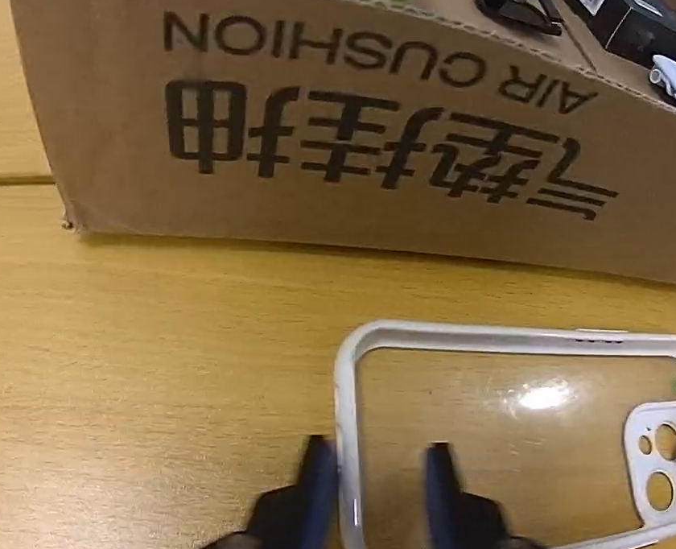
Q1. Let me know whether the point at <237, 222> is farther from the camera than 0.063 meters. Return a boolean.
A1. True

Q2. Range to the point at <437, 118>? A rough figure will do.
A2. It's roughly 0.11 meters from the lens.

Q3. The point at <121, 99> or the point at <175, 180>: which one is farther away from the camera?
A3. The point at <175, 180> is further.

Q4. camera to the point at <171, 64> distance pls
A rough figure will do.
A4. The camera is 0.10 meters from the point at <171, 64>.

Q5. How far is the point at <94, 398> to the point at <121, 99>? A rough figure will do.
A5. It's about 0.08 meters.

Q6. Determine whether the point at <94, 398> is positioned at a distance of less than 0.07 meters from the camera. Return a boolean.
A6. False

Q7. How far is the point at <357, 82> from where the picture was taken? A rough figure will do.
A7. The camera is 0.10 meters from the point at <357, 82>.

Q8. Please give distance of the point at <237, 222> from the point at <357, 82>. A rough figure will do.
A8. I get 0.06 meters.

